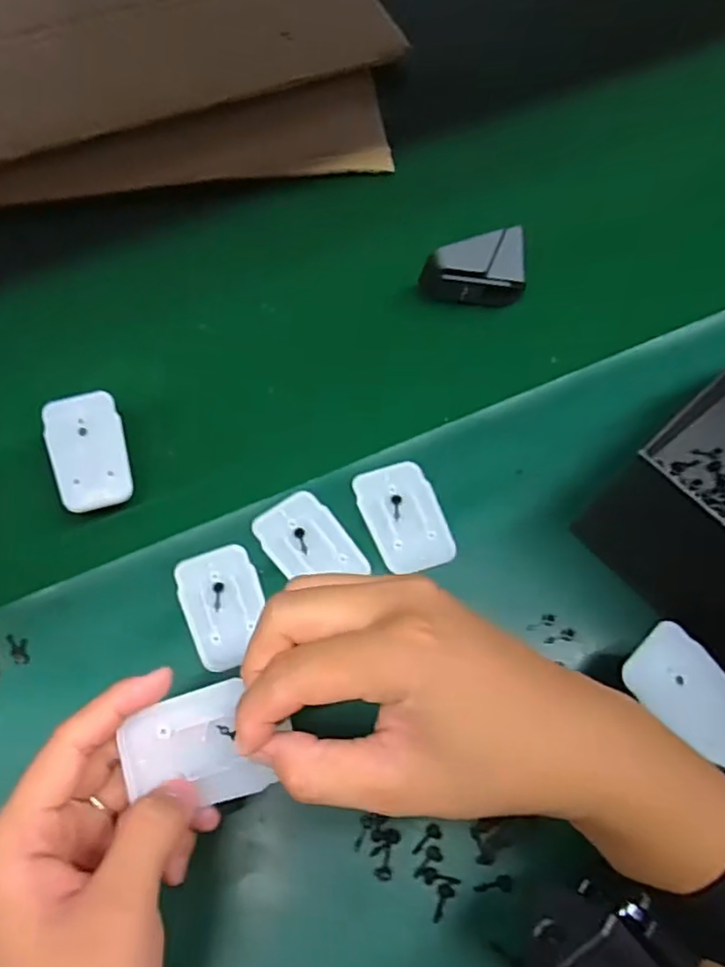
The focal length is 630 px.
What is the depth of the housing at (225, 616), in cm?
35.6
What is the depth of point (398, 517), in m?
0.37
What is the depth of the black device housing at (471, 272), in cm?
43.6
